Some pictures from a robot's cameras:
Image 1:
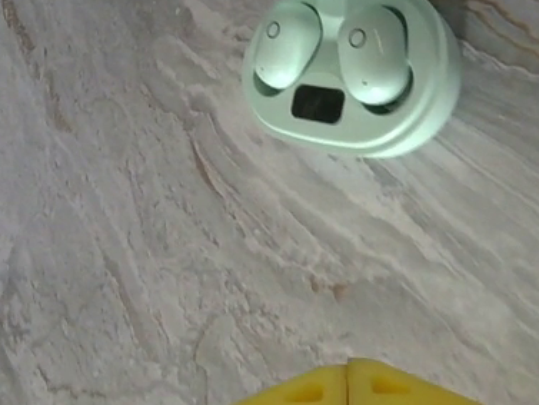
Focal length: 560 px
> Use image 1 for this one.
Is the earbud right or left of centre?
right
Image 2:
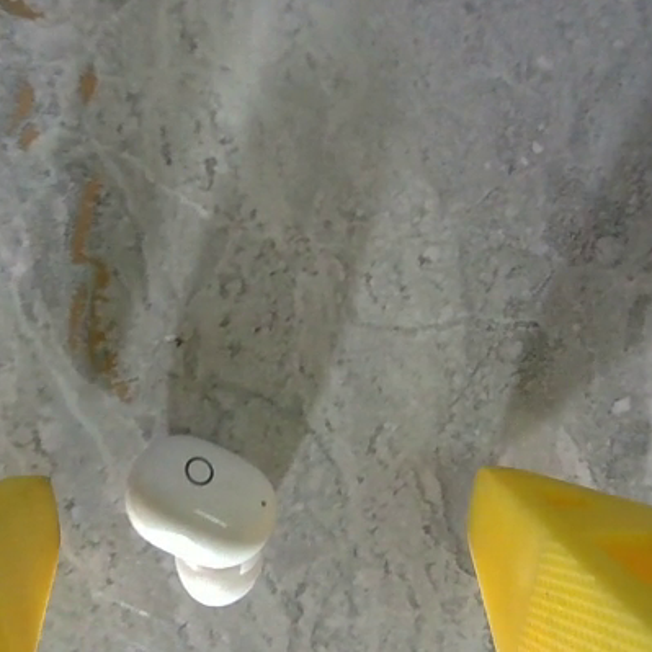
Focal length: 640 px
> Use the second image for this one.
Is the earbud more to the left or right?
left
